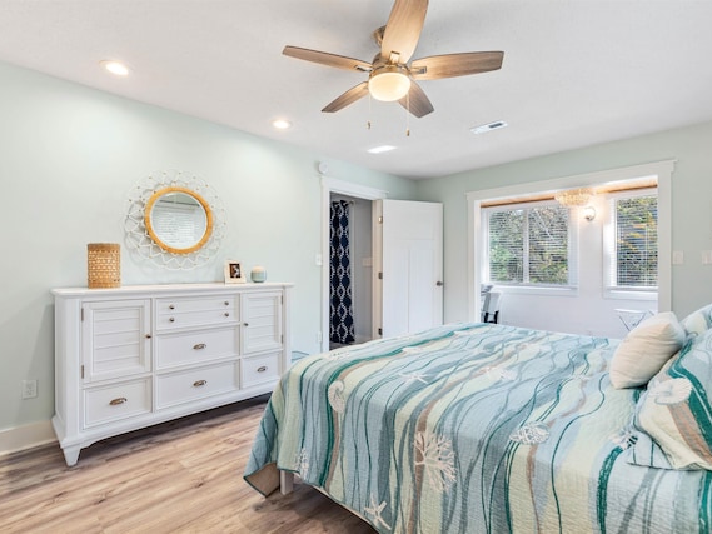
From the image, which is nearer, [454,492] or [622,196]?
[454,492]

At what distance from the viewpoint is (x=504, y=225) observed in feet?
20.9

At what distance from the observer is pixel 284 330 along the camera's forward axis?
309cm

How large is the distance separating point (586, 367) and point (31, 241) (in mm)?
3218

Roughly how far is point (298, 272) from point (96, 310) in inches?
74.0

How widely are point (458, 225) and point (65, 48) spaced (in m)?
4.11

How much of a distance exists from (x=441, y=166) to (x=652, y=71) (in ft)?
7.79

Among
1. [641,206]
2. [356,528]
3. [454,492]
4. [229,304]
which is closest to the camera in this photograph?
[454,492]

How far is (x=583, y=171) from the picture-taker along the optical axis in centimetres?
380

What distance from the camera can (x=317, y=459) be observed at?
5.27 ft

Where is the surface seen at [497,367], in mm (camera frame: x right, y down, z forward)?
(649, 461, 1725)

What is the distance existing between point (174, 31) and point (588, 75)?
2438mm

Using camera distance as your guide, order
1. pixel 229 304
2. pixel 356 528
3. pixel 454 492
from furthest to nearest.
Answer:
pixel 229 304
pixel 356 528
pixel 454 492

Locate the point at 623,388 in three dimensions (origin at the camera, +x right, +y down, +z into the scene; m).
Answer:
(1.00, 0.46, 1.42)

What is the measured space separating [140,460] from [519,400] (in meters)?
2.14

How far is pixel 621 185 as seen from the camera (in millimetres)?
5034

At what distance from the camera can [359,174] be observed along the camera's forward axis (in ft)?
14.6

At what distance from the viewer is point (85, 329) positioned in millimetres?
2111

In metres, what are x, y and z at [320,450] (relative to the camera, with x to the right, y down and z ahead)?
(-0.15, 0.79, 1.60)

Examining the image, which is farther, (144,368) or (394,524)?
(144,368)

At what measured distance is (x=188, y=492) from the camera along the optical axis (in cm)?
188

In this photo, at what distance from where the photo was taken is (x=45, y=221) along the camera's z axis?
2351mm
